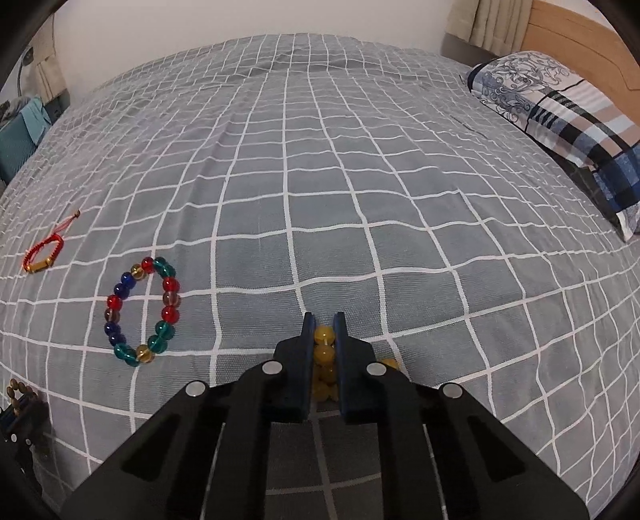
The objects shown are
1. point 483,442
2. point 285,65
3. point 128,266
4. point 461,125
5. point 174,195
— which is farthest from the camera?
point 285,65

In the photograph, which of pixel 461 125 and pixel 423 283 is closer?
pixel 423 283

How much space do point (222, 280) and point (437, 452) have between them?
0.128 meters

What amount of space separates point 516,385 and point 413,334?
80 mm

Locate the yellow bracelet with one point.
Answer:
(324,352)

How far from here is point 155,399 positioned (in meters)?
0.087

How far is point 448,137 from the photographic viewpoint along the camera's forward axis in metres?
0.277

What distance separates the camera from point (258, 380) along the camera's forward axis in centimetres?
6.3

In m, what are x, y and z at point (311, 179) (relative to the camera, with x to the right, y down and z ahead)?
(-0.013, -0.065, 0.190)

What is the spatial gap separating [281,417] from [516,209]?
0.249 m

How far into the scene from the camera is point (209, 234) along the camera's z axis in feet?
0.487

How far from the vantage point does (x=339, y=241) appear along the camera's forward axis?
0.150 m

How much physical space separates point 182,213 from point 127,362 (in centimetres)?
11.3

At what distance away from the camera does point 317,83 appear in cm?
40.7

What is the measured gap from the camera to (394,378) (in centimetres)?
6.5

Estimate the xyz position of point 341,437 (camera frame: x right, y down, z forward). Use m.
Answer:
(0.006, 0.080, 0.090)

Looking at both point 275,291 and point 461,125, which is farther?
point 461,125

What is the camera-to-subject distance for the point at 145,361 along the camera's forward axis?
0.097 m
